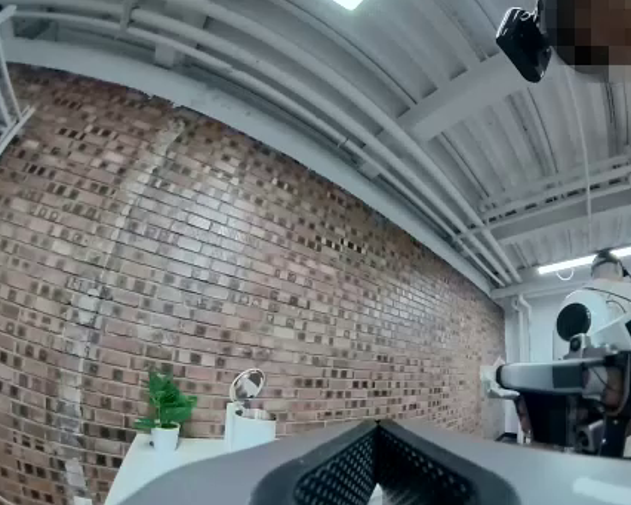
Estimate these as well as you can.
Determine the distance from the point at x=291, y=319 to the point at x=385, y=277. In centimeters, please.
82 cm

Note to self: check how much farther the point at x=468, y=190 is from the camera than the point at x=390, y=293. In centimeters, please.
45 cm

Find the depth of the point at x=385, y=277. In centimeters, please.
161 cm

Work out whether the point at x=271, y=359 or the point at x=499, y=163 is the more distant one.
The point at x=499, y=163

